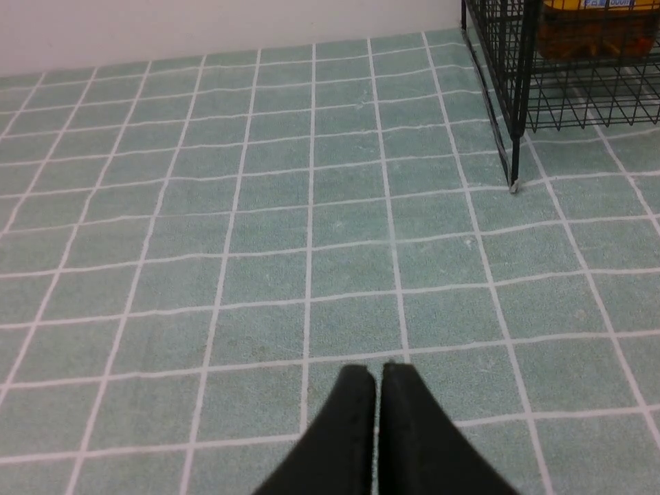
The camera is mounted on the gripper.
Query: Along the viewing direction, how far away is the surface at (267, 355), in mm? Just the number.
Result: 295
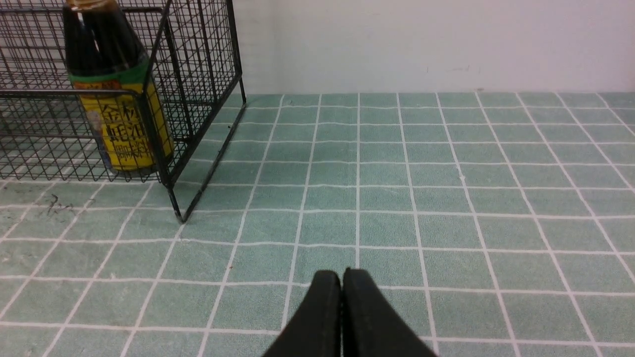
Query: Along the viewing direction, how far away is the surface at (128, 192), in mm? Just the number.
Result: 423
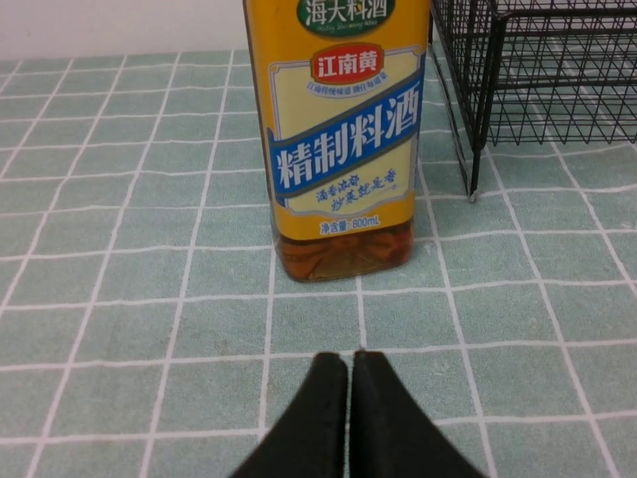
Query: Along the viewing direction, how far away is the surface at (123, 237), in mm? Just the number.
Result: 360
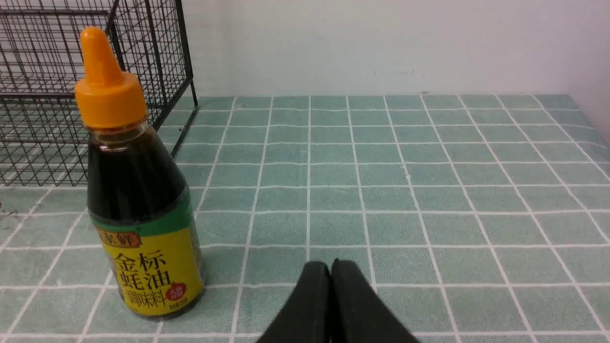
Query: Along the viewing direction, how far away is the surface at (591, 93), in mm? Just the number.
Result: 576
